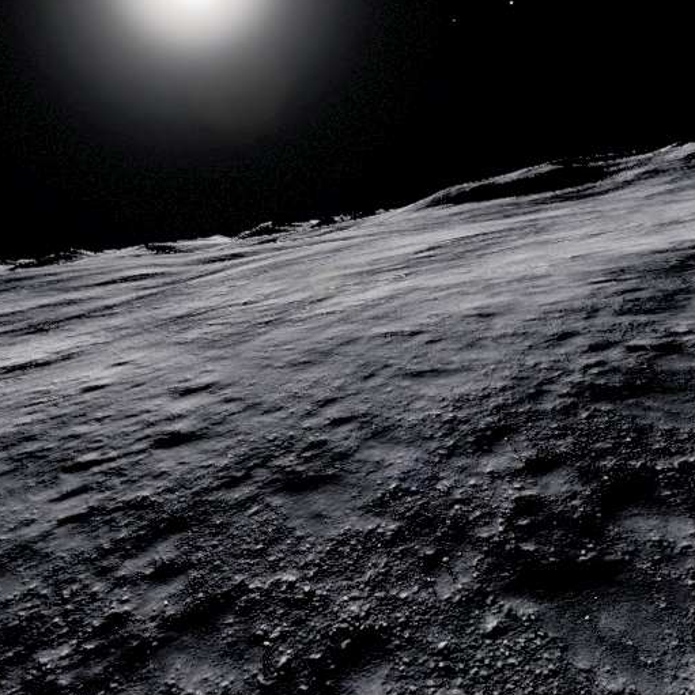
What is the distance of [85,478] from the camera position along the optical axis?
9666 millimetres

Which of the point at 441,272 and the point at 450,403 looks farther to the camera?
the point at 441,272

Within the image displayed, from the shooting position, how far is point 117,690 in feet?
16.2

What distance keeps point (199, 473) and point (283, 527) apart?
109 inches

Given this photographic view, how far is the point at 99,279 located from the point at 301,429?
3204 inches

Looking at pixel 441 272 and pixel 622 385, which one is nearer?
pixel 622 385

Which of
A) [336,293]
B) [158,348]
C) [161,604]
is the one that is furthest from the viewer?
[336,293]

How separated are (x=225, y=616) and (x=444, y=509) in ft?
10.6

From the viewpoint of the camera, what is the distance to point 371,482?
7141 mm

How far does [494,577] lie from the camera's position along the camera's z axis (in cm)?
503

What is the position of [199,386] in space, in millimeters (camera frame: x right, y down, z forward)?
(-4501, 1230, 13425)

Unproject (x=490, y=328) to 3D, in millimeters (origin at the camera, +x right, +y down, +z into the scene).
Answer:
(3949, -505, 11866)

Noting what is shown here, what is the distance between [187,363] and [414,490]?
11.9m

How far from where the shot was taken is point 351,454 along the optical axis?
7.96m

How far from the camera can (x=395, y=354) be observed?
11845 millimetres

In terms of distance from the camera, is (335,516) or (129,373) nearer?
(335,516)

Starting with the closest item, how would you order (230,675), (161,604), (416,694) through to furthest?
(416,694), (230,675), (161,604)

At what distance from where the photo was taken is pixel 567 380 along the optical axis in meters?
8.38

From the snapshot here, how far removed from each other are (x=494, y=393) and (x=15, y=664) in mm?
8411

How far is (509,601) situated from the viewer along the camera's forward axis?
472 cm

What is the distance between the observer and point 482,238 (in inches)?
1284

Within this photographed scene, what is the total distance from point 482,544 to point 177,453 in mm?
6910

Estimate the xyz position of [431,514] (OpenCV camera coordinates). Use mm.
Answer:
(1229, 2427, 6167)
